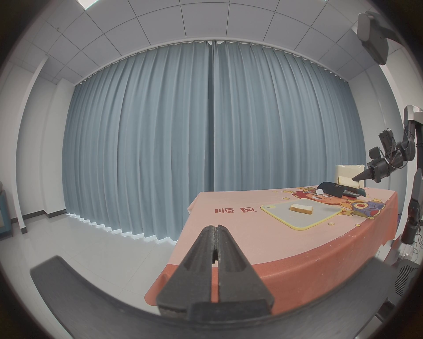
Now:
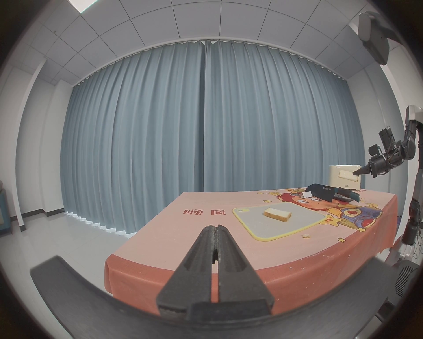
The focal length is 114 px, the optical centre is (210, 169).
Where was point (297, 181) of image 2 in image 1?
[303, 180]
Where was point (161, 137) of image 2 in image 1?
[170, 137]
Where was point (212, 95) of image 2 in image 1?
[220, 95]
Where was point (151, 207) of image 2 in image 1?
[160, 207]
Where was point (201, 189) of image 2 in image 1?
[212, 189]
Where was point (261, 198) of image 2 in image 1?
[279, 196]
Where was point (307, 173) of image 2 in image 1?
[312, 173]
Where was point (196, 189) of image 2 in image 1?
[207, 189]
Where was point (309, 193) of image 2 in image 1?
[321, 190]
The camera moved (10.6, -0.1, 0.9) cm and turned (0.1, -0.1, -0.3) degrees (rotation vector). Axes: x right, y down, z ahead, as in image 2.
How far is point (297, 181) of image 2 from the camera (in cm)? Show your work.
In image 1: (303, 180)
Lens distortion: too large to triangulate
Estimated depth ~ 119.8 cm
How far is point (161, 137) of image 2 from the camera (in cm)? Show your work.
In image 1: (170, 137)
Lens distortion: small
Corrected for the turn = (170, 137) rotated by (-0.1, 0.1, 0.3) degrees = (170, 137)
Disparity in x = 170 - 161 = 9 px, too small to triangulate
Estimated depth ~ 117.5 cm
